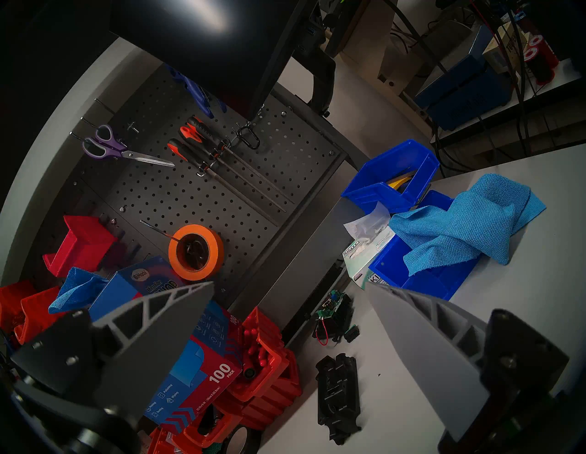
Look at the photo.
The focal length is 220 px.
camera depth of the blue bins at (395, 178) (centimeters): 44.6
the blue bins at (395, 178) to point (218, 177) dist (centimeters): 37.9
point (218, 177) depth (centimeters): 48.7
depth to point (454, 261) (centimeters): 25.2
